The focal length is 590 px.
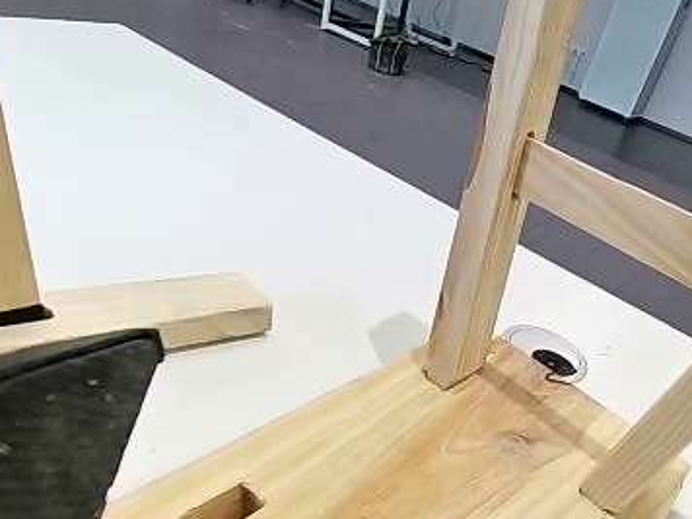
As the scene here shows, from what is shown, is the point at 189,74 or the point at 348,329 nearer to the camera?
the point at 348,329

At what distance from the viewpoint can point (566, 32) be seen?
0.797ft

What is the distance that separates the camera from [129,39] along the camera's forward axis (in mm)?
768

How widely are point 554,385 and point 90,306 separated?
0.232 m

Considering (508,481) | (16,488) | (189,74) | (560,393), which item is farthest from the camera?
(189,74)

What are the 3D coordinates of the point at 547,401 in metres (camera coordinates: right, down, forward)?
(0.103, 0.073, 0.287)

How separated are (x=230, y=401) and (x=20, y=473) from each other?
0.693 feet

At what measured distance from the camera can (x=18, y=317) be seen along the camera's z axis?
27.6 cm

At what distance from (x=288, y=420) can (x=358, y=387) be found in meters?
0.040

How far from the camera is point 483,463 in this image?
24.1 centimetres

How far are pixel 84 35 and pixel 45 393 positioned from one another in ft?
2.488

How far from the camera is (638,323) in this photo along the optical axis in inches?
16.82

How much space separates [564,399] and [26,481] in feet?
0.890

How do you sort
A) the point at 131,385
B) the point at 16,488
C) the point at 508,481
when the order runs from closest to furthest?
the point at 16,488 < the point at 131,385 < the point at 508,481

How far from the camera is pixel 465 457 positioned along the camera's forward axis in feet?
0.794

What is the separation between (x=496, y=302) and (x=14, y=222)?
0.685 ft

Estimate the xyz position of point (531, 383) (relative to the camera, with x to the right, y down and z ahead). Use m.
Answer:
(0.098, 0.066, 0.299)

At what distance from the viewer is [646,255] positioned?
220mm

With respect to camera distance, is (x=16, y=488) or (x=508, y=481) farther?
(x=508, y=481)

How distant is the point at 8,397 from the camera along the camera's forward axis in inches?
2.69

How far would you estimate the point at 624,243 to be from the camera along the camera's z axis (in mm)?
226

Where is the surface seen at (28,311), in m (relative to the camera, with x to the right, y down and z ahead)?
(-0.132, 0.023, 0.277)
